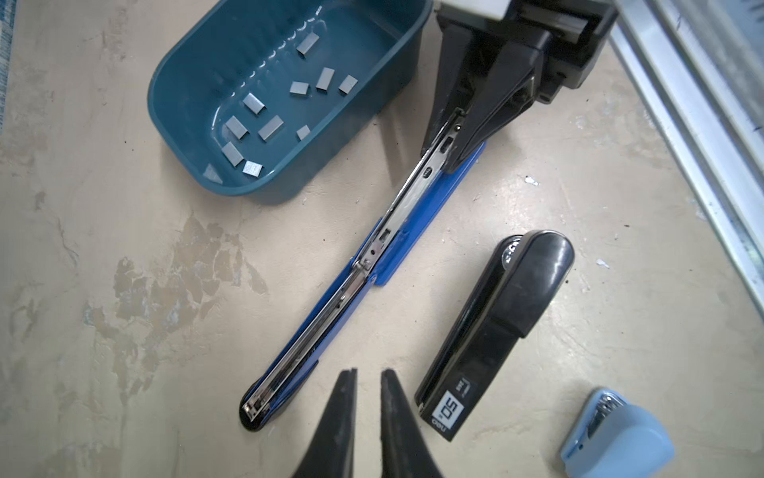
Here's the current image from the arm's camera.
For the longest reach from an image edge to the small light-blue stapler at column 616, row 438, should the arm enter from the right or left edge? left
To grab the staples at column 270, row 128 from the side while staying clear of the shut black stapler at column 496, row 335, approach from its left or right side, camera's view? left
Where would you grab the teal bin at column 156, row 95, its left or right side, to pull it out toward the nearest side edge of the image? left
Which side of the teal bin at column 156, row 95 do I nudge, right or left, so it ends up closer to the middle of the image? left
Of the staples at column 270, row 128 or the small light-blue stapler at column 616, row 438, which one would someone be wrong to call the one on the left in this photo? the small light-blue stapler
